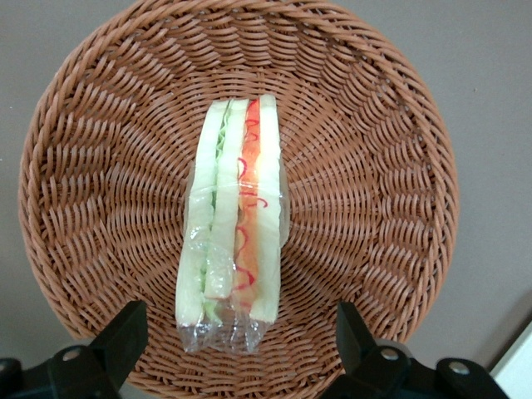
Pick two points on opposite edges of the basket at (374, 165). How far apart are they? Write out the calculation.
True size ≈ 29.1 cm
Edges: (18, 199), (458, 199)
Size in the image = 458 - 18 = 440 px
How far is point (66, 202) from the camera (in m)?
0.236
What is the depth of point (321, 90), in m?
0.242
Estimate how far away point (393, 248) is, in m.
0.243
